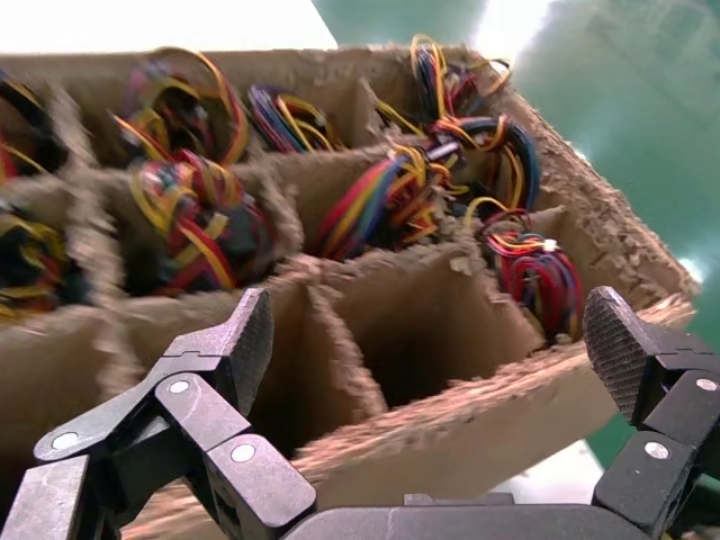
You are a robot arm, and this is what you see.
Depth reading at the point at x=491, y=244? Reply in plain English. The depth is 0.271 m.
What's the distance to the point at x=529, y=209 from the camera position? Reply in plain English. The depth is 0.315 m.
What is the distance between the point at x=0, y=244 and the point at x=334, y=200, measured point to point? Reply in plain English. My estimate is 0.172 m.
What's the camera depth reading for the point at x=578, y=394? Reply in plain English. 0.240 m or so.
